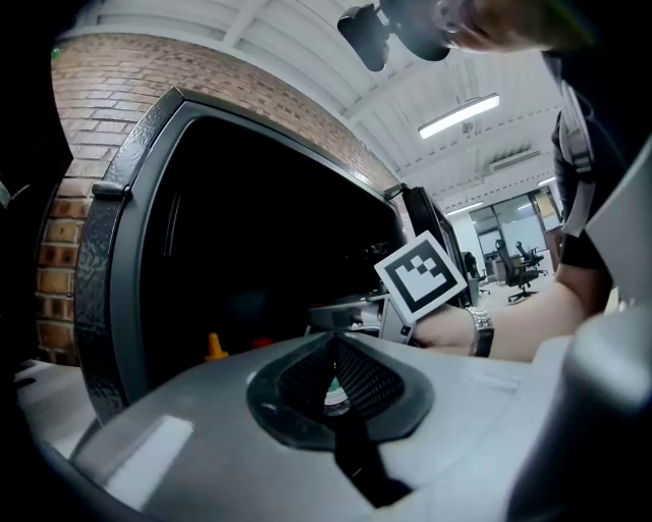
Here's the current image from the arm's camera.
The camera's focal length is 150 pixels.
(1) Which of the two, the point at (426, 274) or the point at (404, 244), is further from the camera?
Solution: point at (404, 244)
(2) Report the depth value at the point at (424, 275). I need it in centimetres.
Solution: 13.2
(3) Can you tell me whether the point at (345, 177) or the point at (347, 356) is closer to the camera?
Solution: point at (347, 356)
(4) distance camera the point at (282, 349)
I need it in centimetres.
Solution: 7.9
